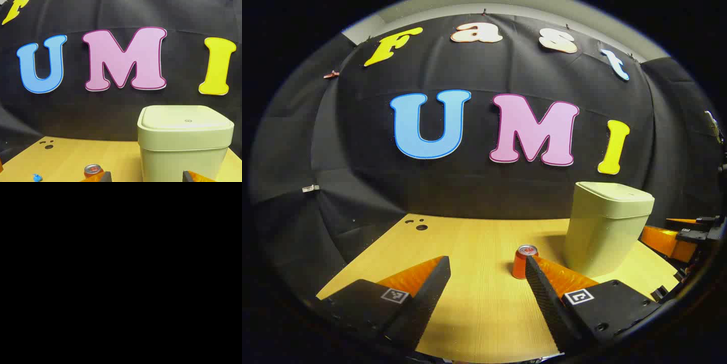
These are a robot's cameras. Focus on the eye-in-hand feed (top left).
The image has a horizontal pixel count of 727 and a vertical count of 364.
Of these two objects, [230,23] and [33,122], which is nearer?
[230,23]

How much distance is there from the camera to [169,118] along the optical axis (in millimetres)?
279

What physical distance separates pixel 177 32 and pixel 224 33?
0.221 metres

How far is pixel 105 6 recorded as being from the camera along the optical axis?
0.534 meters

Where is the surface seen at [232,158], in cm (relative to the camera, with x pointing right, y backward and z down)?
(44.5, -39.8, 29.7)

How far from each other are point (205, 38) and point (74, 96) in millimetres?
649

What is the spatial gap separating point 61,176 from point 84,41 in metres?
0.625

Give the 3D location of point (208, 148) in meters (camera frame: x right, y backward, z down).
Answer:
(0.157, -0.209, 0.116)

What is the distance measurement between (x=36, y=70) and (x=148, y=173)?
27.21 inches

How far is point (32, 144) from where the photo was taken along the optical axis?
738mm

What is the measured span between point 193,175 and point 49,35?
2.477ft

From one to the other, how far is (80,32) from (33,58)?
0.880 feet

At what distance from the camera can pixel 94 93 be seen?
2.127ft

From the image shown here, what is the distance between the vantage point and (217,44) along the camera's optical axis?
48.9cm

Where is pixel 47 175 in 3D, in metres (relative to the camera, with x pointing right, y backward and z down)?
(-0.333, -0.451, 0.367)

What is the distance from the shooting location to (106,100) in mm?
651

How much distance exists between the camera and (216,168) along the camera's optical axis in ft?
0.684

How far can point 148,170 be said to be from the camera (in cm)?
25.4

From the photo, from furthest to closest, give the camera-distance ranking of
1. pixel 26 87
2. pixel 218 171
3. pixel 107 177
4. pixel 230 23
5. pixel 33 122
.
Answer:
pixel 33 122 > pixel 26 87 > pixel 230 23 > pixel 218 171 > pixel 107 177

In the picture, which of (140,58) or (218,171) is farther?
(140,58)

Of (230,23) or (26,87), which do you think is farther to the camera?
(26,87)

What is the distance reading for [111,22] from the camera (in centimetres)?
55.0

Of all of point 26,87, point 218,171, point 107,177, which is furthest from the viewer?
point 26,87
